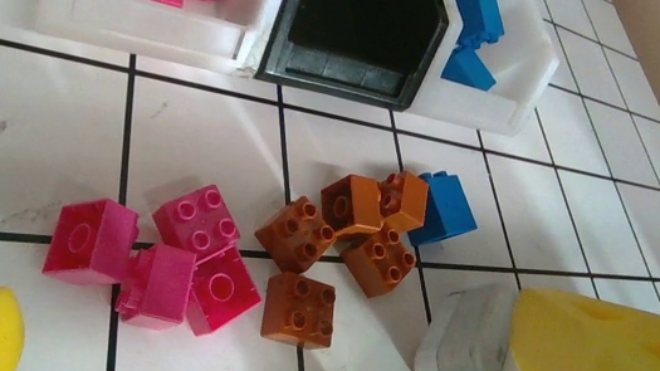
A gripper starting at the camera moves straight at a fixed speed. Which of the magenta-pink lego at (97, 232) or the blue brick at (449, 215) takes more time to reach?
the blue brick
If the blue brick at (449, 215) were pushed directly away from the magenta brick at (225, 292), would it move to the right or left in the image?
right
If a sensor reports each object's distance from the lens in meters, which reading would be lower, the magenta-pink lego at (97, 232) or the blue brick at (449, 215)?
the magenta-pink lego
Which way could the orange brick at (298, 313) slide in the image and risk hitting the blue brick at (449, 215), right or left?
right
Panning which way, left or right, would carry the magenta-pink lego at (97, 232) out of view before it ever reaches the centre?
right
